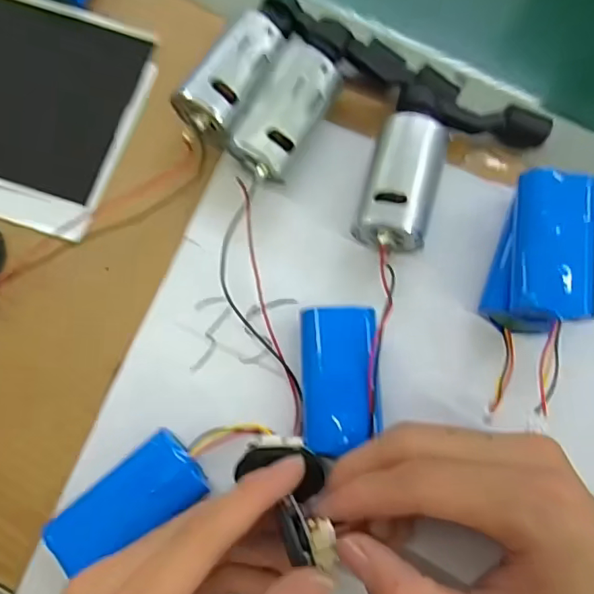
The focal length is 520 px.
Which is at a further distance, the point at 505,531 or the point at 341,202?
the point at 341,202

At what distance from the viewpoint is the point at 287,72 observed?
241 millimetres

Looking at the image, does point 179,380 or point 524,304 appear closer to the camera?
point 524,304

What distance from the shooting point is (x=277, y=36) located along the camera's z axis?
0.25 m

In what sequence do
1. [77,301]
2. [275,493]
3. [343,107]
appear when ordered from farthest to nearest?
[343,107] > [77,301] > [275,493]

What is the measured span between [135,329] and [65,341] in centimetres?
3.4

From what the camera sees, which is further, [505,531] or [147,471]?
[147,471]

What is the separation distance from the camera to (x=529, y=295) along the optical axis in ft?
0.74

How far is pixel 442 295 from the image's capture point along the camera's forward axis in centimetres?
26.2

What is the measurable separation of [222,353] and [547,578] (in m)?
0.16

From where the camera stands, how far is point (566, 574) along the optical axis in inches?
6.51

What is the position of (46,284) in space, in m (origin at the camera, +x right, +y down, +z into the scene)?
(-0.122, -0.006, 0.251)

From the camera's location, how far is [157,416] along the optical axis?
0.25m

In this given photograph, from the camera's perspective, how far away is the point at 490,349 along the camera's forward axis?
0.815 ft

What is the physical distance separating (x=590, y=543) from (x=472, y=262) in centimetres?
13.9

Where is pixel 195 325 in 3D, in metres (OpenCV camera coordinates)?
(-0.050, 0.014, 0.254)

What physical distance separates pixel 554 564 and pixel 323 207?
7.23 inches

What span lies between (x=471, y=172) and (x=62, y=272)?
21.5cm

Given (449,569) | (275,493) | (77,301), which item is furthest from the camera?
(77,301)

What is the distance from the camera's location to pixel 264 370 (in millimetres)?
250

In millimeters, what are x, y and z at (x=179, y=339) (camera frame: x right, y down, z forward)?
(-58, 21, 253)

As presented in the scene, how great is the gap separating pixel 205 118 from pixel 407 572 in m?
0.21

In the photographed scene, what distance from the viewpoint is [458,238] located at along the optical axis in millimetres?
269
